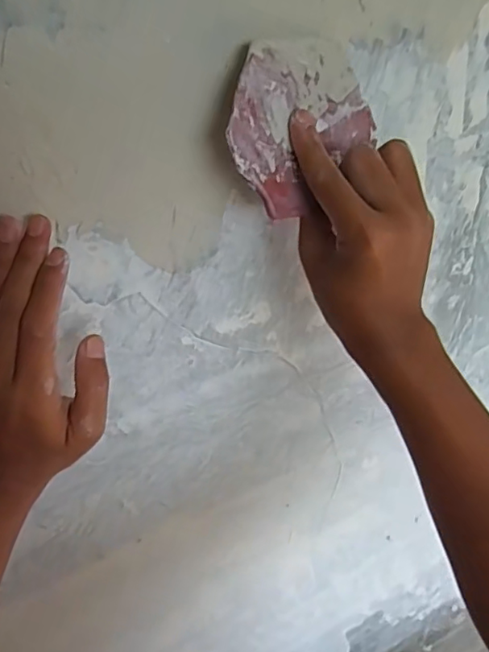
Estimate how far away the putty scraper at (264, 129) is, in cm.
33.0
